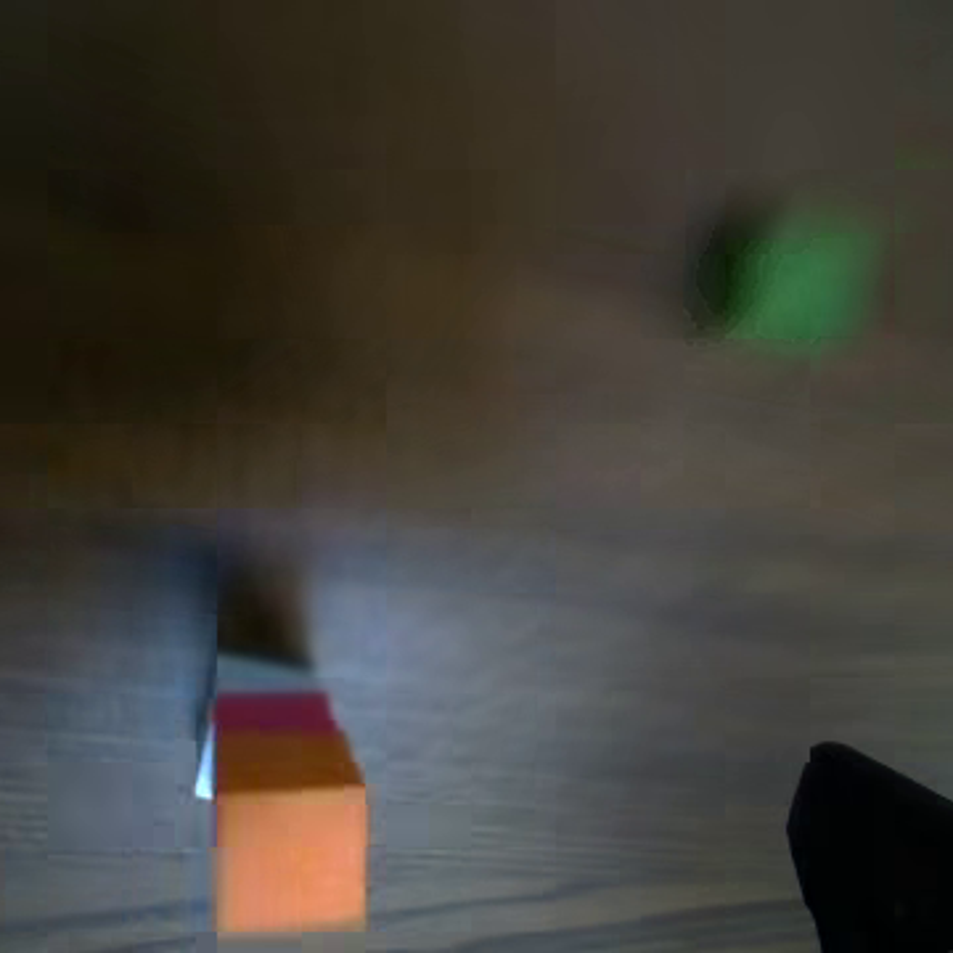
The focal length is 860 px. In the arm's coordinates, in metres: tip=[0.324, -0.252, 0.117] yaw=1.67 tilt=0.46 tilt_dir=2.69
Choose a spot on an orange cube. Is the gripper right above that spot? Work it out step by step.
Orange cube: pixel (289, 827)
Spot straight below the gripper: (277, 580)
Offset right in the picture: about -0.004 m
Offset up in the picture: about -0.025 m
Picture right, in the arm's axes = (cos(yaw), sin(yaw)) = (cos(1.67), sin(1.67)) = (-0.099, 0.995)
Picture up, in the arm's axes = (-sin(yaw), cos(yaw)) = (-0.995, -0.099)
Move = offset right * picture right + offset up * picture up = -0.004 * (-0.099, 0.995) + (-0.025) * (-0.995, -0.099) = (0.025, -0.002) m
Target = tip + move = (0.324, -0.252) + (0.025, -0.002) = (0.349, -0.254) m
Length of the move = sqrt(0.025^2 + (-0.002)^2) = 0.025 m
Lined up (within 0.02 m)? 0.025 >= 0.02, so no
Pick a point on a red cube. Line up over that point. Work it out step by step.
Red cube: pixel (276, 713)
Spot straight below the gripper: (277, 580)
Offset right in the picture: about -0.003 m
Offset up in the picture: about -0.020 m
Picture right, in the arm's axes = (cos(yaw), sin(yaw)) = (cos(1.67), sin(1.67)) = (-0.099, 0.995)
Picture up, in the arm's axes = (-sin(yaw), cos(yaw)) = (-0.995, -0.099)
Move = offset right * picture right + offset up * picture up = -0.003 * (-0.099, 0.995) + (-0.020) * (-0.995, -0.099) = (0.020, -0.001) m
Target = tip + move = (0.324, -0.252) + (0.020, -0.001) = (0.344, -0.253) m
Length of the move = sqrt(0.020^2 + (-0.001)^2) = 0.02002 m
Lined up to begin with (within 0.02 m)? 0.02002 >= 0.02, so no
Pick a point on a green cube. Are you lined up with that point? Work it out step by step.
Green cube: pixel (795, 279)
Spot straight below the gripper: (277, 580)
Offset right in the picture: about 0.122 m
Offset up in the picture: about 0.076 m
Picture right, in the arm's axes = (cos(yaw), sin(yaw)) = (cos(1.67), sin(1.67)) = (-0.099, 0.995)
Picture up, in the arm's axes = (-sin(yaw), cos(yaw)) = (-0.995, -0.099)
Move = offset right * picture right + offset up * picture up = 0.122 * (-0.099, 0.995) + 0.076 * (-0.995, -0.099) = (-0.088, 0.114) m
Target = tip + move = (0.324, -0.252) + (-0.088, 0.114) = (0.236, -0.138) m
Length of the move = sqrt((-0.088)^2 + 0.114^2) = 0.144 m
Lined up (within 0.02 m)? 0.144 >= 0.02, so no
